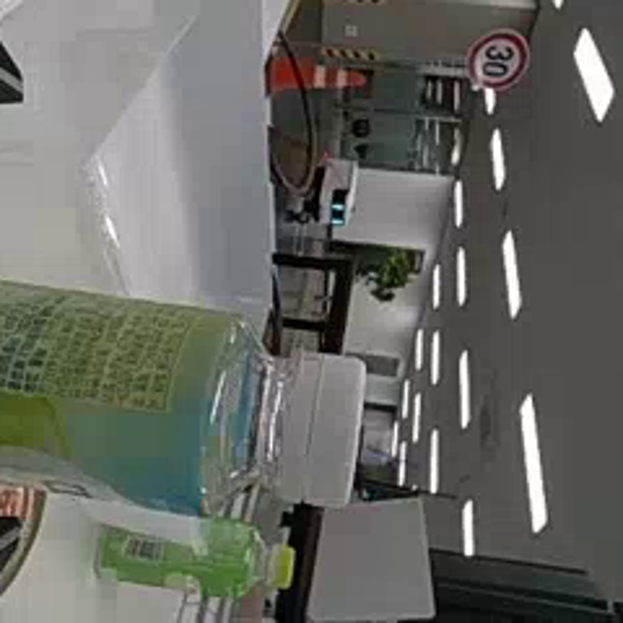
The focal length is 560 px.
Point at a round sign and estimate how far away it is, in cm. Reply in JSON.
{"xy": [497, 61], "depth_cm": 432.0}
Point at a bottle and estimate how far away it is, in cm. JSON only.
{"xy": [89, 395], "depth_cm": 13.0}
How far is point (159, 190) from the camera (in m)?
0.460
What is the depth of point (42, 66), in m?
0.225
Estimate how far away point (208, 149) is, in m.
0.457
